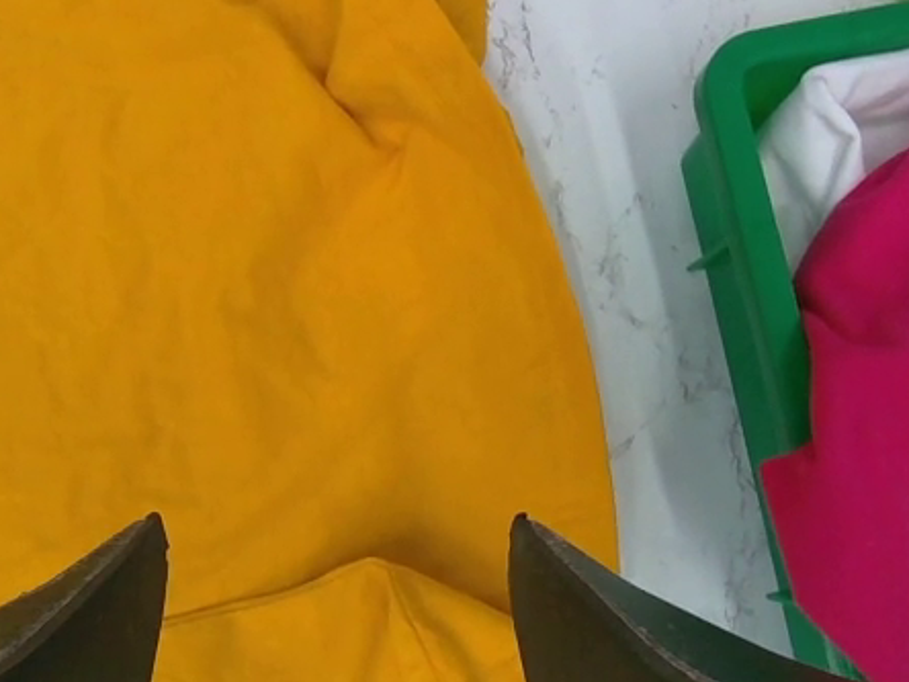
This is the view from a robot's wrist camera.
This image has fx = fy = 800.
How far is the yellow cloth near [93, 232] beyond where the jaws currently end, along the gripper axis? In millimetres, please. Something like 182 mm.
How far left/right must the TCP travel to sit in line with the yellow cloth? In millimetres, please. Around 96 mm left.
